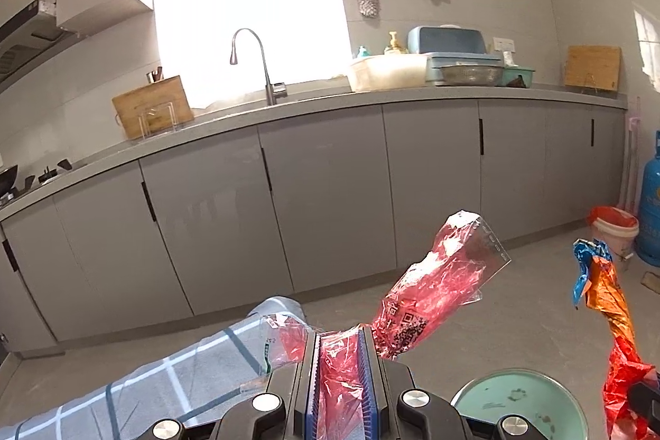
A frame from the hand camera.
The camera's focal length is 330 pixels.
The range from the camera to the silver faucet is 131.7 cm.
